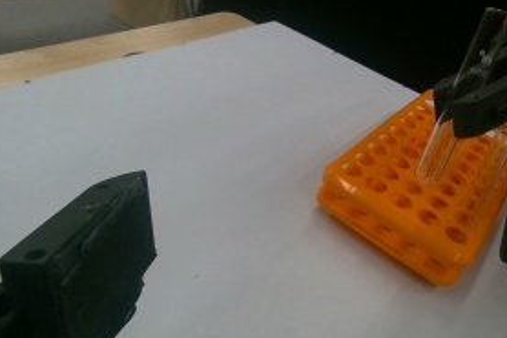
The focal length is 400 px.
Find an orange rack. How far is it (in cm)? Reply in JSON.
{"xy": [427, 220], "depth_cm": 29.1}
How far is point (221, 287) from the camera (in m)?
0.262
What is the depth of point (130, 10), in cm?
190.3
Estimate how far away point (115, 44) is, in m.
0.525
